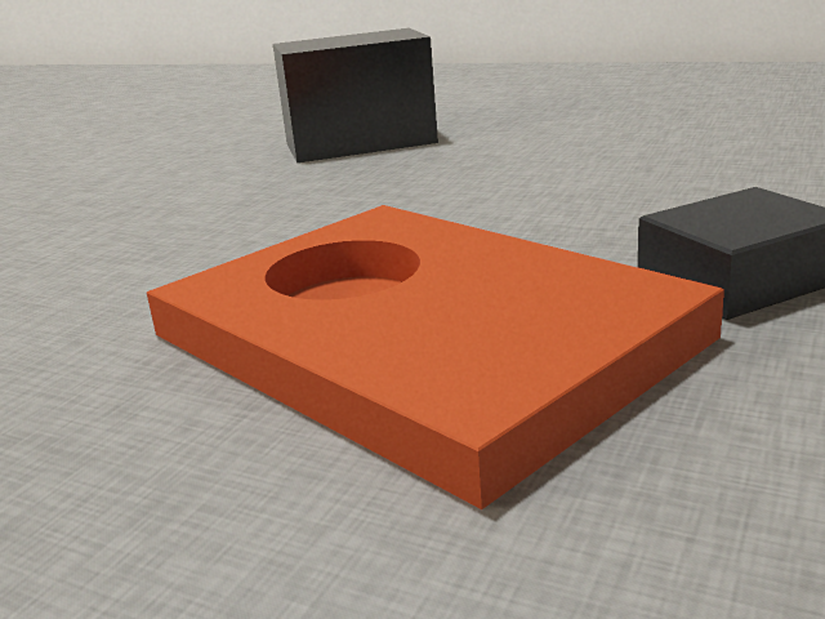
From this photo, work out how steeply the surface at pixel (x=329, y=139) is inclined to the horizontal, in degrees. roughly 90°
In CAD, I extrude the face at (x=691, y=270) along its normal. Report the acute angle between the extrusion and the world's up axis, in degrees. roughly 90°
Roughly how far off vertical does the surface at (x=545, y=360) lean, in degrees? roughly 90°
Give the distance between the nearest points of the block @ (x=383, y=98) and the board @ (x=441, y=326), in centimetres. roughly 15 cm
